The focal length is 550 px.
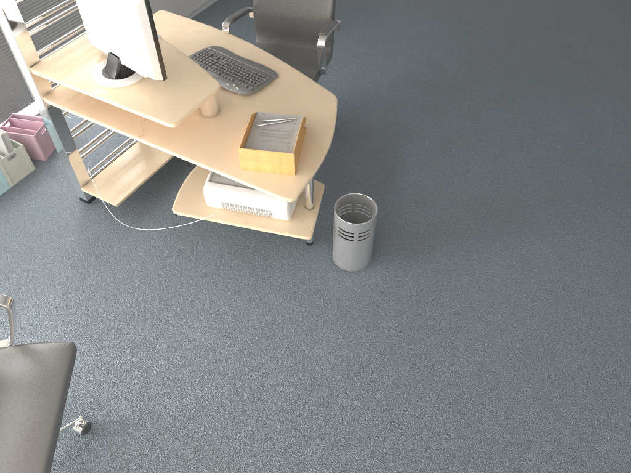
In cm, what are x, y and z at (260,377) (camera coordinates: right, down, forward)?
(-24, 63, 245)

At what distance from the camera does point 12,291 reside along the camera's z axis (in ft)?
9.03

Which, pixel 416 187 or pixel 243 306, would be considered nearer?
pixel 243 306

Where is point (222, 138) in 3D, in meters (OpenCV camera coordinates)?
(-0.41, -0.43, 2.41)

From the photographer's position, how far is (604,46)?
430 centimetres

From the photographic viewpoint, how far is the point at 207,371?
2.47 meters

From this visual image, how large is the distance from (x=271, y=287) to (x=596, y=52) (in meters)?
3.30

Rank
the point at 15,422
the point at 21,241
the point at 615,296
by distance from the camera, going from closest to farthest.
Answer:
1. the point at 15,422
2. the point at 615,296
3. the point at 21,241

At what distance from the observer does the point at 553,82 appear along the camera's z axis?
398cm

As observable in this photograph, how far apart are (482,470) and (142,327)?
1640 millimetres

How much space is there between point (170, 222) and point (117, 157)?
0.56m

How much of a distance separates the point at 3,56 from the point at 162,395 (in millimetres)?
2380

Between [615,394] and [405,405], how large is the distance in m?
0.93

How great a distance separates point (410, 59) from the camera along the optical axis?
4.17 meters

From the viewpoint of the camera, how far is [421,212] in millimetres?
3121

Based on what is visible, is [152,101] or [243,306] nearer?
[152,101]

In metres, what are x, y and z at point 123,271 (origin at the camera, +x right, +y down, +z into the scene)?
(-1.00, 0.18, 2.84)

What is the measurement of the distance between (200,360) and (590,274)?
202cm

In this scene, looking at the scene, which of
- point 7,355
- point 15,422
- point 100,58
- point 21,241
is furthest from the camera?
point 21,241

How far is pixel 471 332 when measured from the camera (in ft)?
8.56

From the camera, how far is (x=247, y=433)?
2.29 m

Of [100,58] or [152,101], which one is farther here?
[100,58]

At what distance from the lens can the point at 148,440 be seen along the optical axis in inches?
89.3
